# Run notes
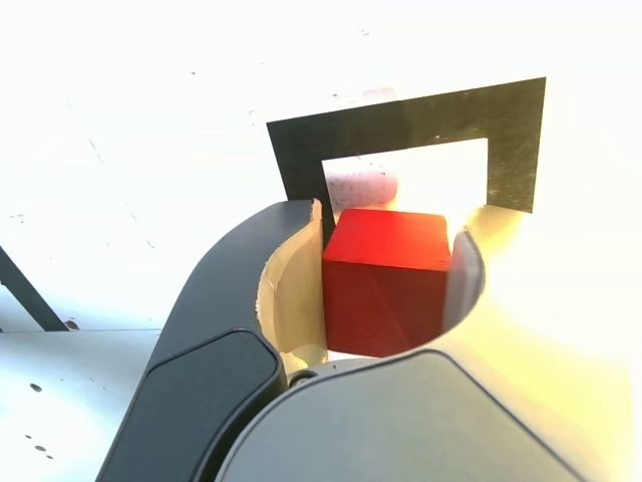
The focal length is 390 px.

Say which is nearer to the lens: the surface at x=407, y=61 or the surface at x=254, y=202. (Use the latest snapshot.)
Of the surface at x=407, y=61 and the surface at x=254, y=202, the camera is closer to the surface at x=407, y=61.
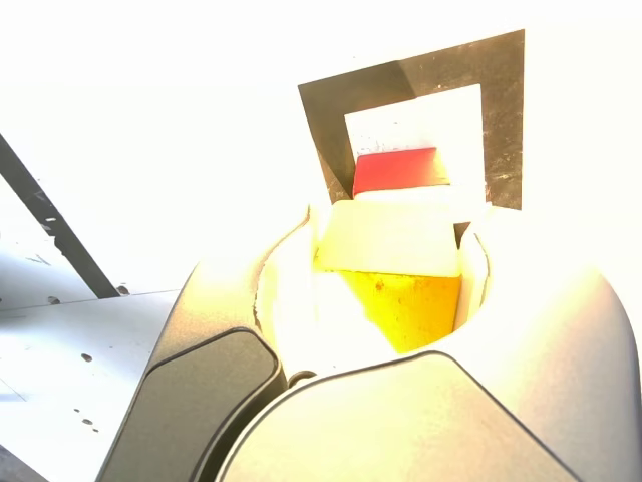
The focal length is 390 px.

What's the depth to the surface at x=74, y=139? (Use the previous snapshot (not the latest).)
The camera sees the surface at x=74, y=139 at a depth of 0.17 meters.
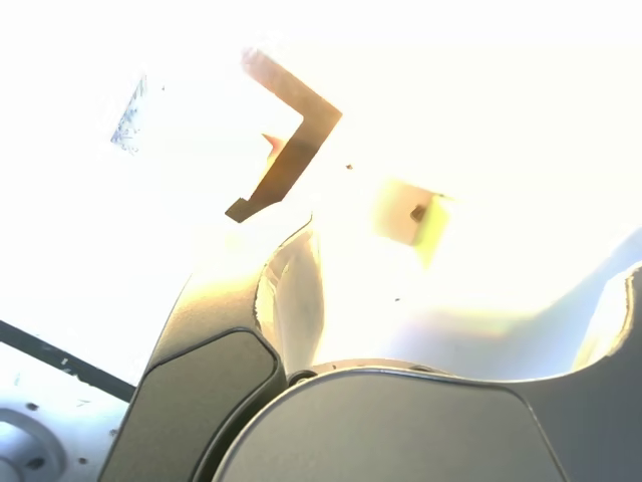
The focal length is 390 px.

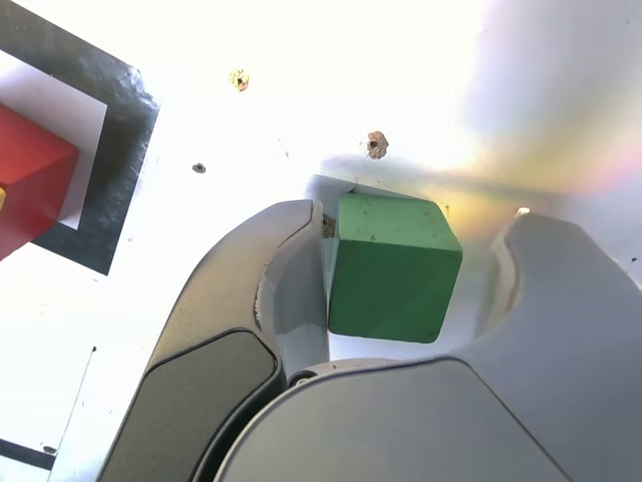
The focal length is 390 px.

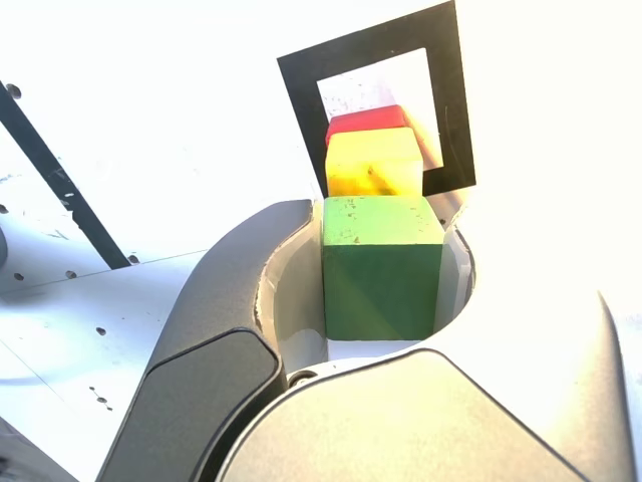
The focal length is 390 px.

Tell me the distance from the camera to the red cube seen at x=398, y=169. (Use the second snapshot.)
The red cube seen at x=398, y=169 is at a depth of 0.17 meters.
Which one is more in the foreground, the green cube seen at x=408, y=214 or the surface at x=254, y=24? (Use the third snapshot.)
Comparing the green cube seen at x=408, y=214 with the surface at x=254, y=24, the nearer to the camera is the surface at x=254, y=24.
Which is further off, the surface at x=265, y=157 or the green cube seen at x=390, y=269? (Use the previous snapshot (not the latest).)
Between the surface at x=265, y=157 and the green cube seen at x=390, y=269, the one lying at greater depth is the surface at x=265, y=157.
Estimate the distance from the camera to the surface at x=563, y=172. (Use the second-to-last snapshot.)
Looking through the camera, the surface at x=563, y=172 is about 0.15 meters away.
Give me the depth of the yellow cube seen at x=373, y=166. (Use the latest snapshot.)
Looking through the camera, the yellow cube seen at x=373, y=166 is about 0.16 meters away.
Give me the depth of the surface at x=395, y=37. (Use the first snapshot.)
Along the camera's viewing axis, the surface at x=395, y=37 is 0.13 meters out.
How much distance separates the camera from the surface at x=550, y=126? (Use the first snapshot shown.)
In camera coordinates, the surface at x=550, y=126 has a depth of 0.13 meters.
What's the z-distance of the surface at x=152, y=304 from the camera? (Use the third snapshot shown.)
The surface at x=152, y=304 appears at a camera distance of 0.28 meters.
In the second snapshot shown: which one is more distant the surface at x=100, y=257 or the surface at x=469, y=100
Given the surface at x=100, y=257 and the surface at x=469, y=100, the farther one from the lens is the surface at x=100, y=257.
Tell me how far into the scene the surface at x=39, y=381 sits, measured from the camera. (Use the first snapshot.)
The distance between the lens and the surface at x=39, y=381 is 0.30 meters.
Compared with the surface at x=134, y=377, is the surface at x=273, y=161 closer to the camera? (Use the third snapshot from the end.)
yes
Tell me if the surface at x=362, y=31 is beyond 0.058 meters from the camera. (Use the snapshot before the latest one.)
yes
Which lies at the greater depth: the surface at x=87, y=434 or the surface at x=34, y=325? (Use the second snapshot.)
Between the surface at x=87, y=434 and the surface at x=34, y=325, the object deeper in the scene is the surface at x=87, y=434.
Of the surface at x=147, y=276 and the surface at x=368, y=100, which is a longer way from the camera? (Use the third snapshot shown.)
Of the surface at x=147, y=276 and the surface at x=368, y=100, the one sitting further away is the surface at x=147, y=276.
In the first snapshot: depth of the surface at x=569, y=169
The depth of the surface at x=569, y=169 is 0.14 meters.
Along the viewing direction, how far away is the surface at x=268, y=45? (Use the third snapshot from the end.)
From where the picture was taken, the surface at x=268, y=45 is about 0.21 meters away.
